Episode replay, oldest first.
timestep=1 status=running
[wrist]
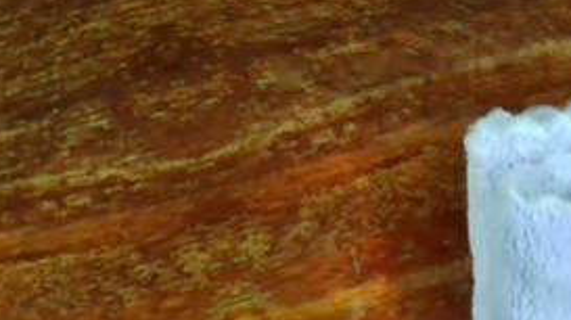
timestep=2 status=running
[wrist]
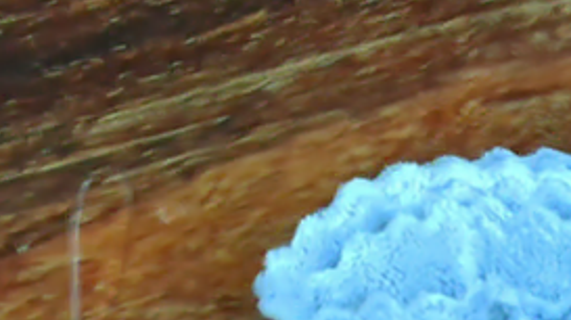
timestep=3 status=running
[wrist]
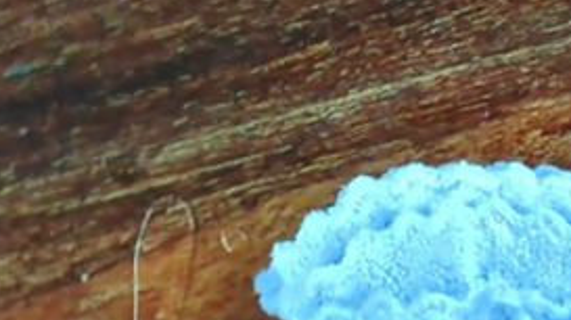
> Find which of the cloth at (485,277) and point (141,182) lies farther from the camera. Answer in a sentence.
Point (141,182) is deeper.
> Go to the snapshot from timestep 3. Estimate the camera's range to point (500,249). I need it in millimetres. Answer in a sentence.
Point (500,249) sits about 188 mm away.
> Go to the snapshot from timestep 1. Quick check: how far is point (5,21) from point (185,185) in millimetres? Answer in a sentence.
They're about 82 mm apart.
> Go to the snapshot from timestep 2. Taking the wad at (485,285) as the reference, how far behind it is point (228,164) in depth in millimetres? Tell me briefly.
Roughly 105 mm.
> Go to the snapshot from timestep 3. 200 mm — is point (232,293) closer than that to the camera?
nope
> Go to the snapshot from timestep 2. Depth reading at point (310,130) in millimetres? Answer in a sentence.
I'd estimate 283 mm.
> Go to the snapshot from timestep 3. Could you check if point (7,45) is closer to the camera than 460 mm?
yep
